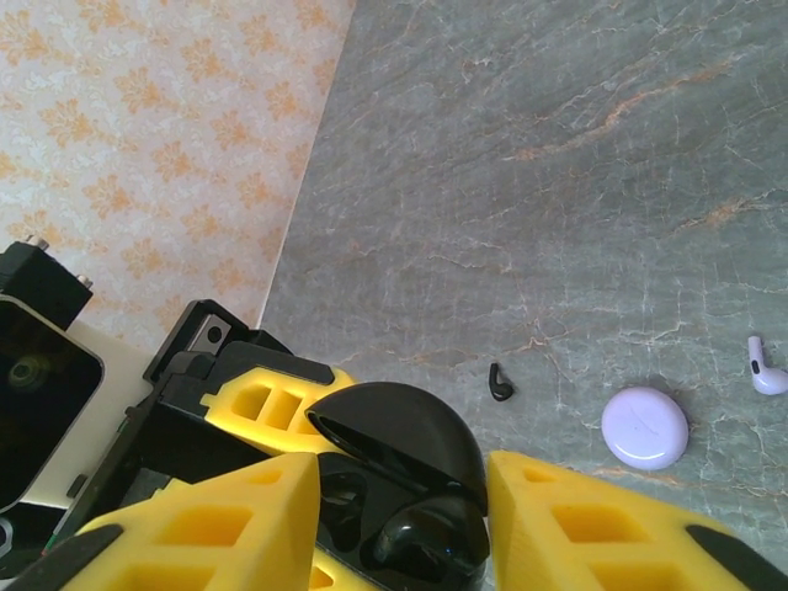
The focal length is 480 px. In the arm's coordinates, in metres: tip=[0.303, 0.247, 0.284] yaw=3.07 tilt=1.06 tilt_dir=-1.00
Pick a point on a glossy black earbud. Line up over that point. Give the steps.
Glossy black earbud: pixel (430, 542)
Going straight down, the gripper lands at: (420, 471)
Offset right in the image ≈ 0.001 m
Offset up in the image ≈ -0.013 m
Image right, in the arm's axes = (cos(yaw), sin(yaw)) = (cos(3.07), sin(3.07)) = (-0.997, 0.072)
Image up, in the arm's axes = (-sin(yaw), cos(yaw)) = (-0.072, -0.997)
Move = offset right × image right + offset up × image up = 0.001 × (-0.997, 0.072) + (-0.013) × (-0.072, -0.997) = (0.000, 0.013) m
Target = tip + move = (0.303, 0.247) + (0.000, 0.013) = (0.303, 0.260) m
Length of the move = √(0.000² + 0.013²) = 0.013 m
Lined up already (within 0.02 m)? 0.013 < 0.02, so yes
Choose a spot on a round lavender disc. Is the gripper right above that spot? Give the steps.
Round lavender disc: pixel (644, 427)
Going straight down, the gripper lands at: (420, 471)
Offset right in the image ≈ -0.046 m (as if seen from straight overhead; perspective puts the point's pixel right of the landing spot)
Offset up in the image ≈ 0.017 m
Image right, in the arm's axes = (cos(yaw), sin(yaw)) = (cos(3.07), sin(3.07)) = (-0.997, 0.072)
Image up, in the arm's axes = (-sin(yaw), cos(yaw)) = (-0.072, -0.997)
Move = offset right × image right + offset up × image up = -0.046 × (-0.997, 0.072) + 0.017 × (-0.072, -0.997) = (0.045, -0.020) m
Target = tip + move = (0.303, 0.247) + (0.045, -0.020) = (0.348, 0.227) m
Length of the move = √(0.045² + (-0.020)²) = 0.049 m
Lined up (within 0.02 m)? 0.049 ≥ 0.02, so no
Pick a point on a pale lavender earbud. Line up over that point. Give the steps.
Pale lavender earbud: pixel (762, 368)
Going straight down, the gripper lands at: (420, 471)
Offset right in the image ≈ 0.018 m
Offset up in the image ≈ 0.045 m
Image right, in the arm's axes = (cos(yaw), sin(yaw)) = (cos(3.07), sin(3.07)) = (-0.997, 0.072)
Image up, in the arm's axes = (-sin(yaw), cos(yaw)) = (-0.072, -0.997)
Move = offset right × image right + offset up × image up = 0.018 × (-0.997, 0.072) + 0.045 × (-0.072, -0.997) = (-0.021, -0.044) m
Target = tip + move = (0.303, 0.247) + (-0.021, -0.044) = (0.282, 0.203) m
Length of the move = √((-0.021)² + (-0.044)²) = 0.049 m
Lined up already (within 0.02 m)? 0.049 ≥ 0.02, so no
